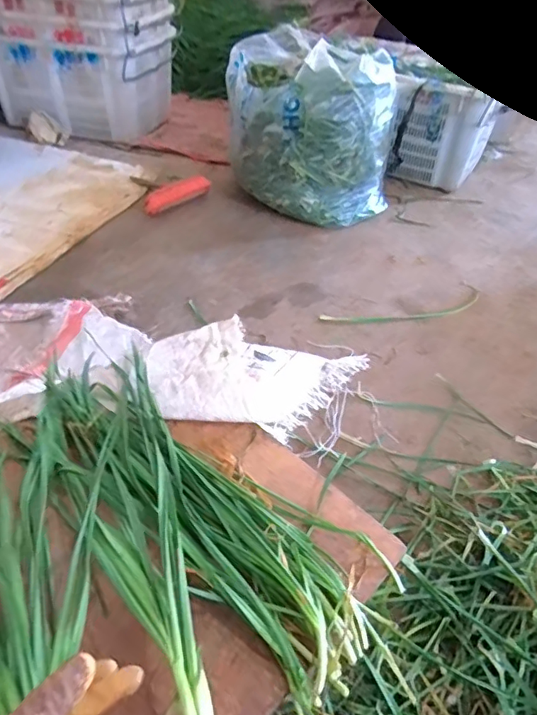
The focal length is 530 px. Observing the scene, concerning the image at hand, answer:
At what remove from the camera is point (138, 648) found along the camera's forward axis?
17.32 inches

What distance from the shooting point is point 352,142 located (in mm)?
1594

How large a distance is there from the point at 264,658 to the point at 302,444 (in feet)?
1.993

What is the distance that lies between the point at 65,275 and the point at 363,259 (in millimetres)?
868

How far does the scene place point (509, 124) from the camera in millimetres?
2525

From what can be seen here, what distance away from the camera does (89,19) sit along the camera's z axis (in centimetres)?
201.3

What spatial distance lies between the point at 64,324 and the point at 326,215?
94.6cm

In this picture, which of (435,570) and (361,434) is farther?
(361,434)

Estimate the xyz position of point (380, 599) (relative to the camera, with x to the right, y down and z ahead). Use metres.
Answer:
(0.172, 0.370, 0.806)

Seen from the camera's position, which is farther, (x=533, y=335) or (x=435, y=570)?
(x=533, y=335)

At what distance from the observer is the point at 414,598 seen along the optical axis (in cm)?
80.0

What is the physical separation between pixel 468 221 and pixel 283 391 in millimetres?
1436

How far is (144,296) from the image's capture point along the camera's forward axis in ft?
4.596

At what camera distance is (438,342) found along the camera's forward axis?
1.315 meters

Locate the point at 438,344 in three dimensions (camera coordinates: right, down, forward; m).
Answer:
(0.424, -0.033, 1.310)

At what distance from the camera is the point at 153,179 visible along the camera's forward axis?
1.951m

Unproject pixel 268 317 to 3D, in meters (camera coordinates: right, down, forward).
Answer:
(0.001, -0.103, 1.348)

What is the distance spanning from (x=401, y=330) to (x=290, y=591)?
984mm

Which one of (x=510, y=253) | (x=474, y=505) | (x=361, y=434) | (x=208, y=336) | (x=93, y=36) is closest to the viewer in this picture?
(x=208, y=336)

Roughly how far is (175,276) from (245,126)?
0.525 m

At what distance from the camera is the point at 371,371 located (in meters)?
1.208

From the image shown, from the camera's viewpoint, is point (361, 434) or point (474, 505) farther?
point (361, 434)

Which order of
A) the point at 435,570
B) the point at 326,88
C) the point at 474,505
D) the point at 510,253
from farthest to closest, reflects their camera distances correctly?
the point at 510,253 > the point at 326,88 > the point at 474,505 > the point at 435,570
